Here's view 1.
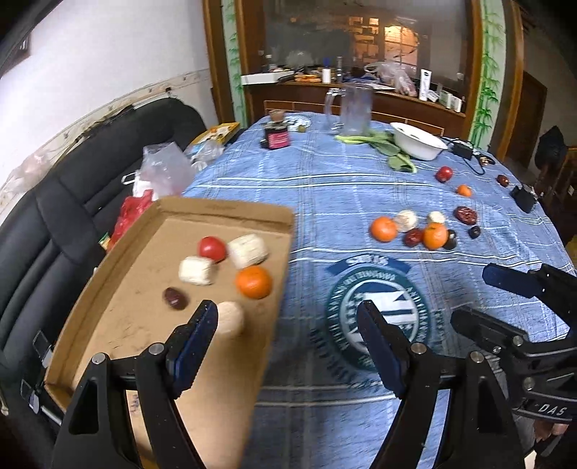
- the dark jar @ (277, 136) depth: 44.3 cm.
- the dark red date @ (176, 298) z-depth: 18.8 cm.
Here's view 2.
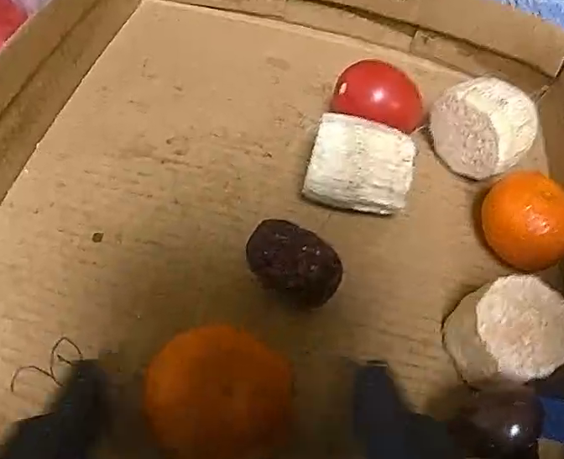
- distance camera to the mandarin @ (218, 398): 10.0 cm.
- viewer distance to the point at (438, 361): 13.9 cm.
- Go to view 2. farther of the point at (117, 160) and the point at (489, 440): The point at (117, 160).
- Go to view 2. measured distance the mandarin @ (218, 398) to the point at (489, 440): 6.0 cm.
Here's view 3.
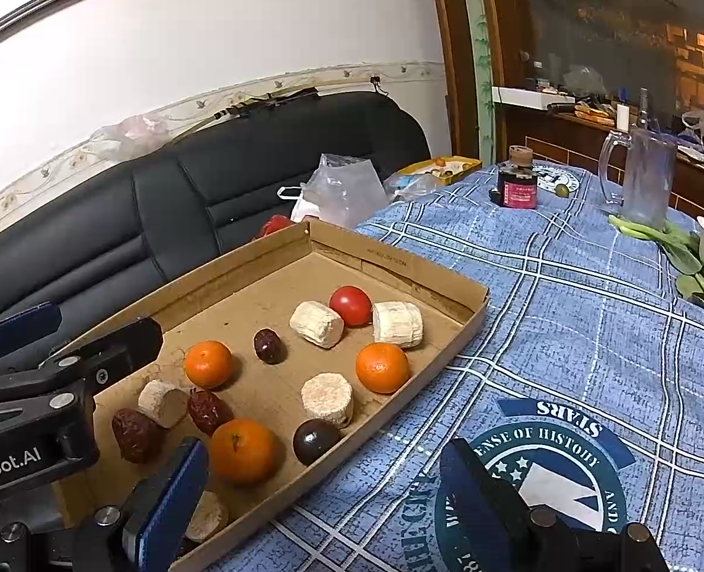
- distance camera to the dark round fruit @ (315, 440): 17.4 cm.
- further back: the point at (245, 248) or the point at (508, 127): The point at (508, 127).
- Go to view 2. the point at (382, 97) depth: 16.2 cm.
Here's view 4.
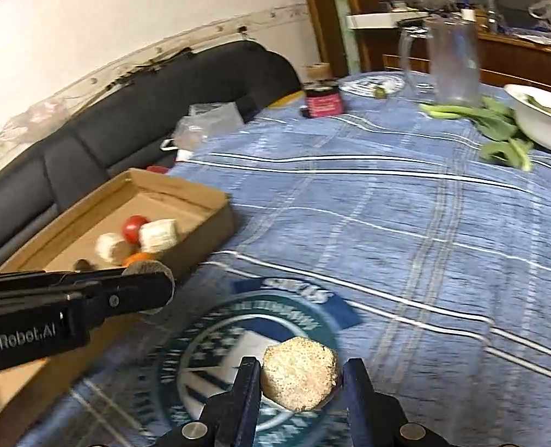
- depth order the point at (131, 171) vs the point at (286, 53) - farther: The point at (286, 53).
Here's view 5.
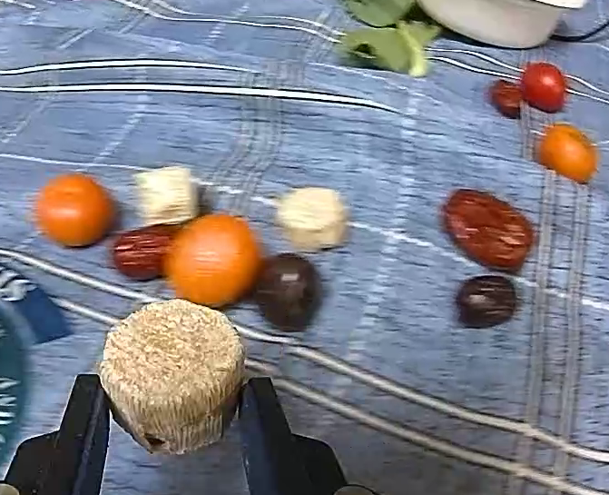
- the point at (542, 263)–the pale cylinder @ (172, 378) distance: 18.1 cm.
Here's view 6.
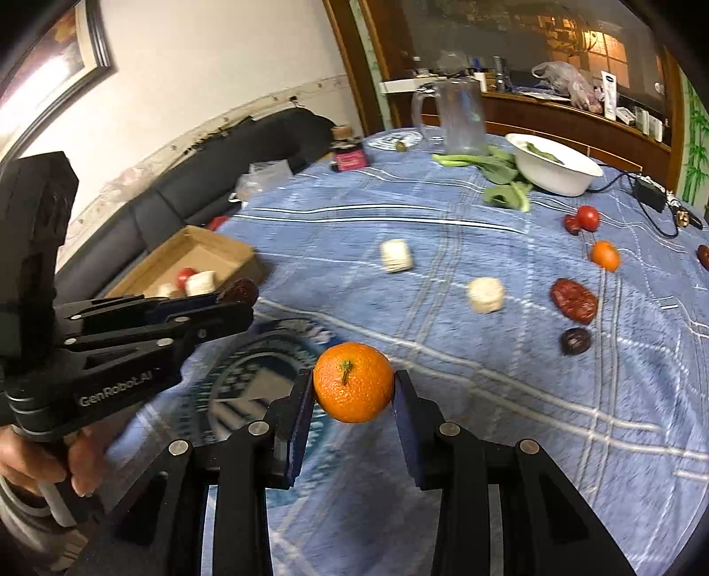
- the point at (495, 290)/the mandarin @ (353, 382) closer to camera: The mandarin @ (353, 382).
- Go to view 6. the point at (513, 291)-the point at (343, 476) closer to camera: The point at (343, 476).
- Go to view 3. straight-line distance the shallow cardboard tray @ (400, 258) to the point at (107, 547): 28.4 cm.
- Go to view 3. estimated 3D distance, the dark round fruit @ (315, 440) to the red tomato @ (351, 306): 11.4 cm.
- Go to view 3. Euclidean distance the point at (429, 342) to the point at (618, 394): 15.2 cm.
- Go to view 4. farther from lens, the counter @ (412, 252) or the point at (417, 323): The counter @ (412, 252).
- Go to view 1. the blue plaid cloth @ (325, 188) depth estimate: 34.8 cm.
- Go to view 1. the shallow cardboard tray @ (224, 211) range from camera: 27.5 cm.
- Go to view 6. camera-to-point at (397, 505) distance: 11.6 cm.
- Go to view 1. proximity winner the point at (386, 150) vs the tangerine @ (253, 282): The tangerine @ (253, 282).
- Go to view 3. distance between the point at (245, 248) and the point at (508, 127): 121.3 cm.
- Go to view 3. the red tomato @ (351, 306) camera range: 26.6 cm.
